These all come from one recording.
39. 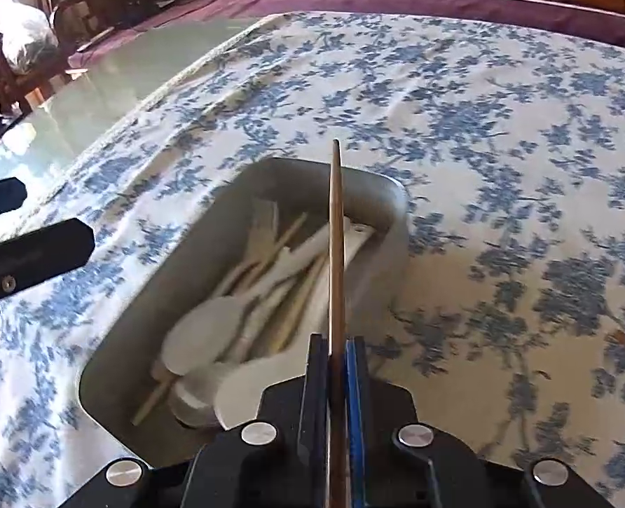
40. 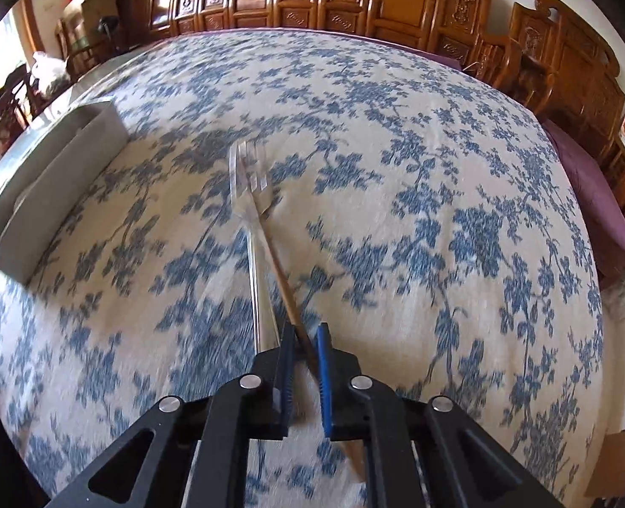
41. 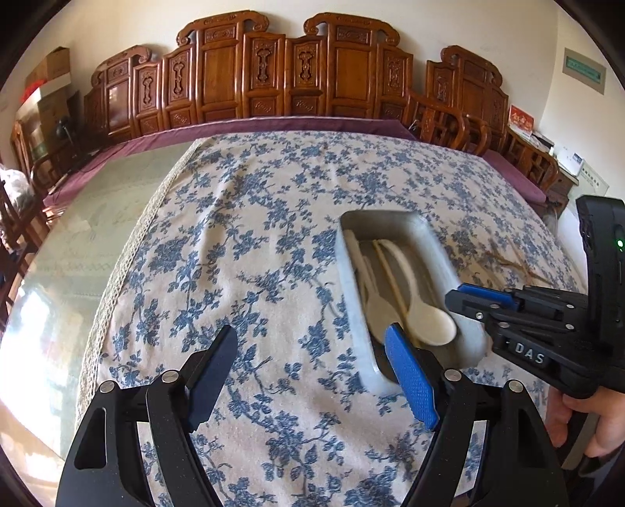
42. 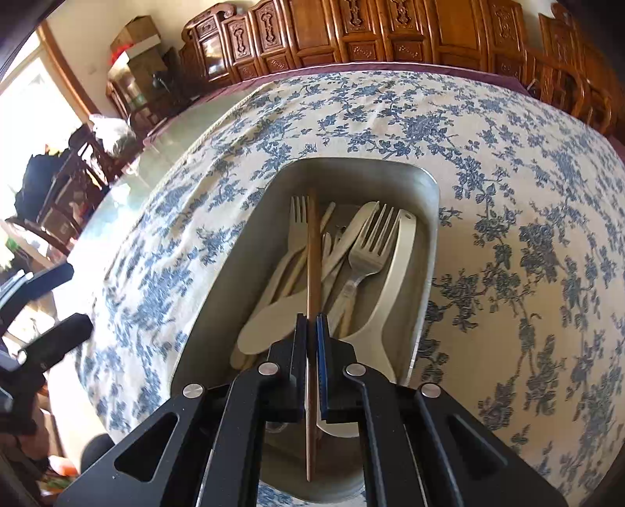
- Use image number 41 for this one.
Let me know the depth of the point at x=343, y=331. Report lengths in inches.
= 9.6
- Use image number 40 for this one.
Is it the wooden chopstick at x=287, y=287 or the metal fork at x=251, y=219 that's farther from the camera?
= metal fork
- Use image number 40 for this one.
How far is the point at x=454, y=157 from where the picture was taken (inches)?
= 8.2
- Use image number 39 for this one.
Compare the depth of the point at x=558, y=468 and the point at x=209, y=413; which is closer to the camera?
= point at x=558, y=468
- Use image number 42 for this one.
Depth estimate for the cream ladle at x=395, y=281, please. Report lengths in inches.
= 5.9
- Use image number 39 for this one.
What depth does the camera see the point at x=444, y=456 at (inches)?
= 2.8
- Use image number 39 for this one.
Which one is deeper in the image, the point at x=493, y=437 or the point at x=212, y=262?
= point at x=212, y=262
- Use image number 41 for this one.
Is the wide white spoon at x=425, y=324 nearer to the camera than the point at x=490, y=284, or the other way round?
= wide white spoon at x=425, y=324
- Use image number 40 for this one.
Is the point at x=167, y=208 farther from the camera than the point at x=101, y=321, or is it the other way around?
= point at x=167, y=208
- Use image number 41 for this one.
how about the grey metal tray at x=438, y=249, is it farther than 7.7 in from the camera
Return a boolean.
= true
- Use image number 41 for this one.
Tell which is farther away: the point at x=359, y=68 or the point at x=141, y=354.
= point at x=359, y=68
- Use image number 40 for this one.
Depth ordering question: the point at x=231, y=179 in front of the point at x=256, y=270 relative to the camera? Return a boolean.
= false
